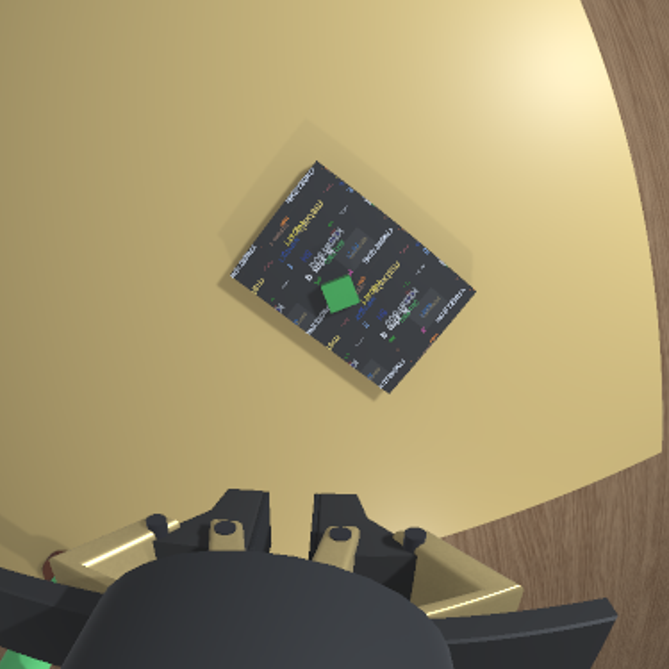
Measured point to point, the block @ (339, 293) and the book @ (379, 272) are 4 cm apart.
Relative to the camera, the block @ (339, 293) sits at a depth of 38 cm.
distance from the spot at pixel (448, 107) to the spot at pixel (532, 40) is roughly 11 cm
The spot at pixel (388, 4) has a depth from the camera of 34 cm.
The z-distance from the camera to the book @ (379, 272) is 39 cm.
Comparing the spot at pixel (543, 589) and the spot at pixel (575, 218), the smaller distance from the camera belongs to the spot at pixel (575, 218).
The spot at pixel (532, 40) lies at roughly 34 cm from the camera.
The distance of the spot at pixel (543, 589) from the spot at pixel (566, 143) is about 181 cm.
